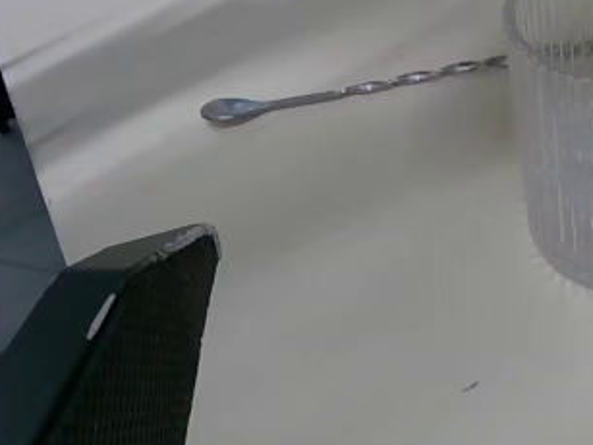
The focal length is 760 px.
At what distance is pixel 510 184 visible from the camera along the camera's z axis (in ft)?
0.92

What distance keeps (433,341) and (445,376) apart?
1.3 centimetres

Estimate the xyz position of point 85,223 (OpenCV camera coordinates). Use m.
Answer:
(-0.087, 0.000, 0.331)

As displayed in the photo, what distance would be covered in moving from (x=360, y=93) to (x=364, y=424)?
15.6 centimetres

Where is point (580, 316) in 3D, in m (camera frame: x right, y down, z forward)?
(0.093, 0.031, 0.239)

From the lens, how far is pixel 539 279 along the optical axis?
9.93 inches

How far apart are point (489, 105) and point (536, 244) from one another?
0.250ft

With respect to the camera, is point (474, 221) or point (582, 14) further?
point (474, 221)

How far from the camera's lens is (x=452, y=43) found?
341 millimetres

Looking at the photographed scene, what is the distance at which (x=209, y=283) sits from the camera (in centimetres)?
10.3

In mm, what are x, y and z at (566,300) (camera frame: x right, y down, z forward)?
(90, 26, 244)

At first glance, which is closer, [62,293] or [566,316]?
[62,293]

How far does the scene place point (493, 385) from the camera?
0.765 ft

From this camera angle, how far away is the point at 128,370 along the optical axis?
7.5cm

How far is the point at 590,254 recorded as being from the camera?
0.23 meters

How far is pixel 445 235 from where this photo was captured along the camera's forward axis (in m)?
0.28

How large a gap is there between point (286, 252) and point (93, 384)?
223 mm

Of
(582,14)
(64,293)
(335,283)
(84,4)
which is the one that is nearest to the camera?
(64,293)

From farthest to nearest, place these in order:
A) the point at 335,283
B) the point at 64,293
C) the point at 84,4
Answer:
the point at 84,4 > the point at 335,283 > the point at 64,293

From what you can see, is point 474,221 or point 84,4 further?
point 84,4

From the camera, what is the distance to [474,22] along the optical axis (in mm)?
346

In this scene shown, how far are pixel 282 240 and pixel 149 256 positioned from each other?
0.699ft
